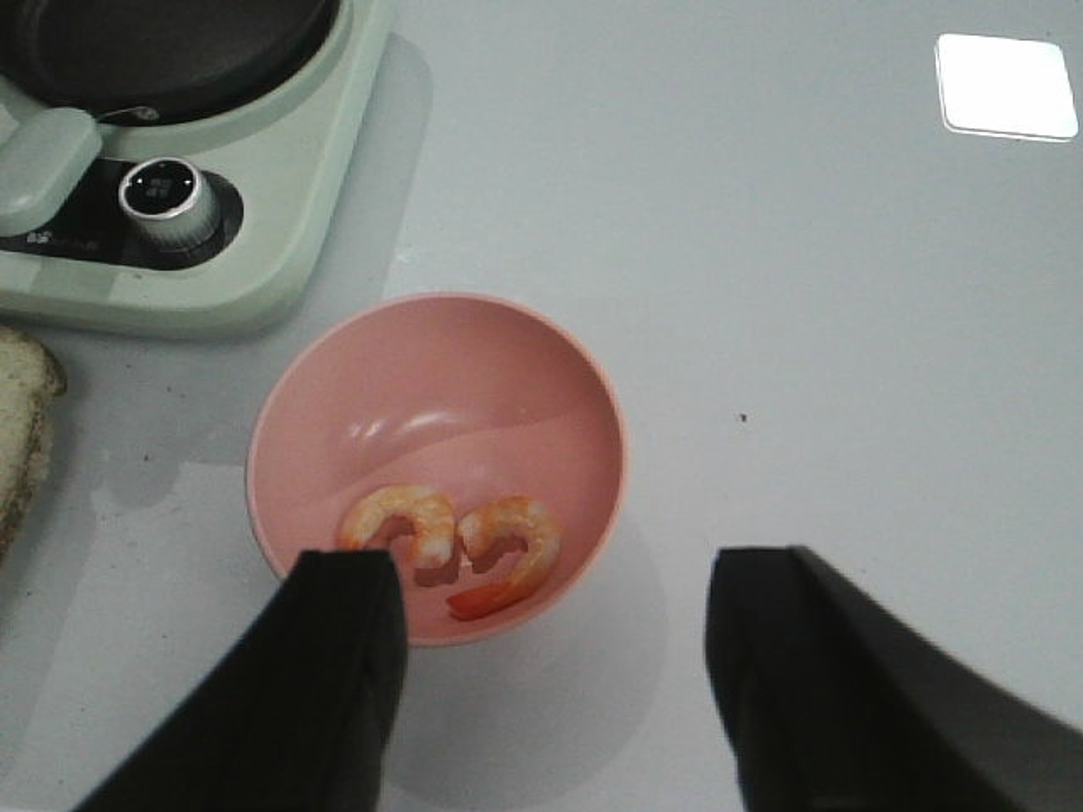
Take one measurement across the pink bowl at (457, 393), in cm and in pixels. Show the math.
Physical size: about 13.2 cm
Opposite edges: (281, 378), (601, 544)
Size in the image = sqrt((601 - 281)^2 + (544 - 378)^2) = 360 px
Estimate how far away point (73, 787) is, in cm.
30.2
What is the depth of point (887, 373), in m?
0.379
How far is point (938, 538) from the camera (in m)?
0.344
